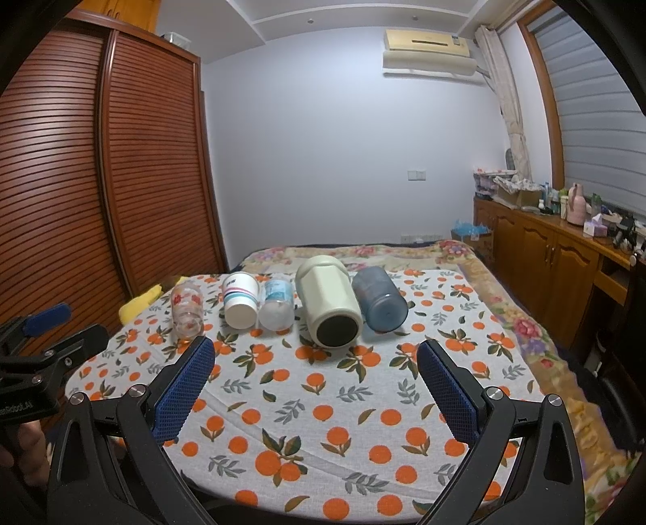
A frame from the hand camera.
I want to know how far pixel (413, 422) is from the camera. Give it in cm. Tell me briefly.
Relative to the camera, pixel (413, 422) sits at a depth of 19.8 cm.
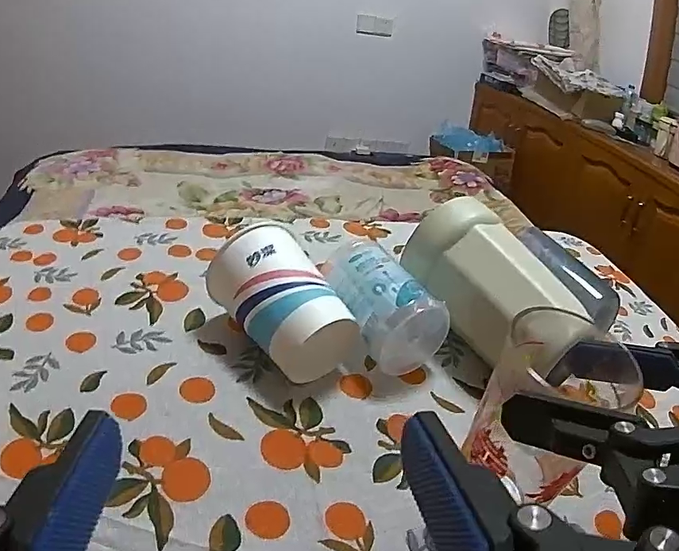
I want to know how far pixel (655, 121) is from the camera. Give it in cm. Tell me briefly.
Relative to the camera, pixel (655, 121) sits at a depth of 165.2 cm.
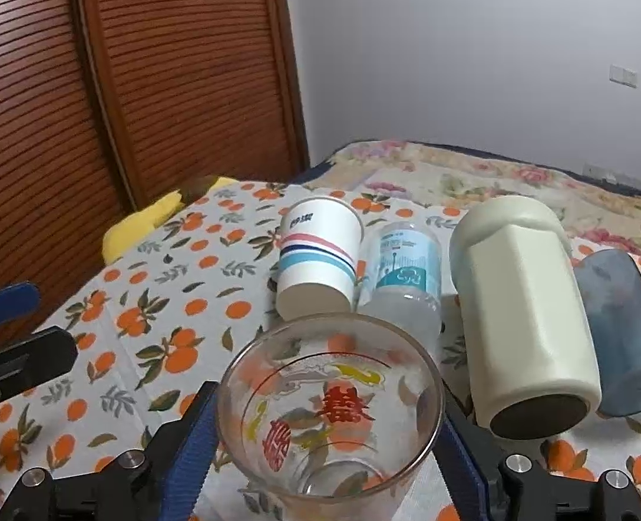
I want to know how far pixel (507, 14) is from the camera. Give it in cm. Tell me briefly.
Relative to the camera, pixel (507, 14) sits at a depth of 140.7 cm.
